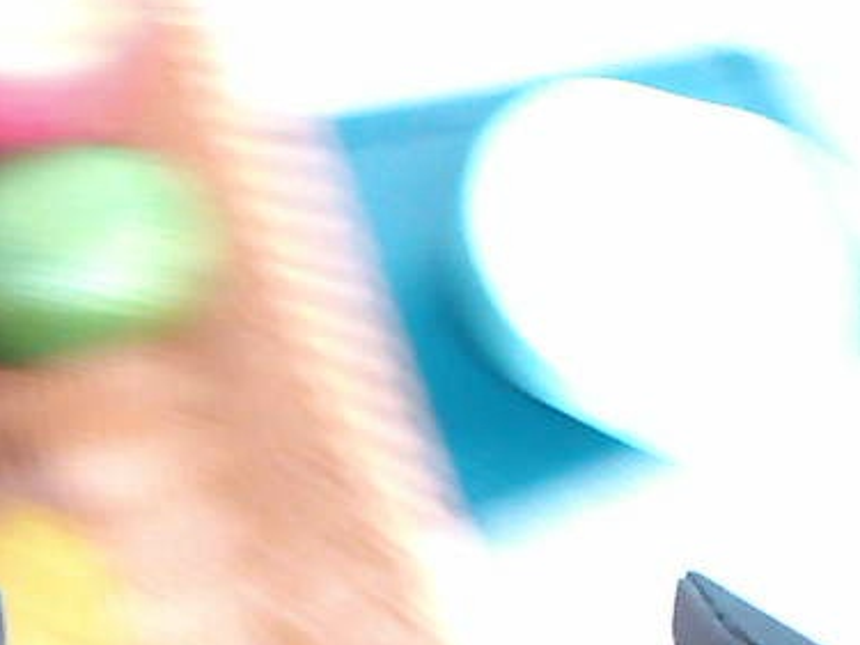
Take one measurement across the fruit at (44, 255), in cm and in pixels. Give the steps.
True span ≈ 5.3 cm
Endpoints: (20, 154), (68, 351)
Span in the image = √((68 − 20)² + (351 − 154)²) = 203 px
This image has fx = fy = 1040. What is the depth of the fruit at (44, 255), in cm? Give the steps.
Depth = focal length × true span / span in the image = 1040 × 5.3 / 203 = 27.2 cm
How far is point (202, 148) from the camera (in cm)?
29.5
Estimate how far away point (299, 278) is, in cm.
28.1
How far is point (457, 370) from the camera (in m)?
0.358
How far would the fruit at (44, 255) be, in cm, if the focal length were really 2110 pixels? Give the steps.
Depth = focal length × true span / span in the image = 2110 × 5.3 / 203 = 55.1 cm
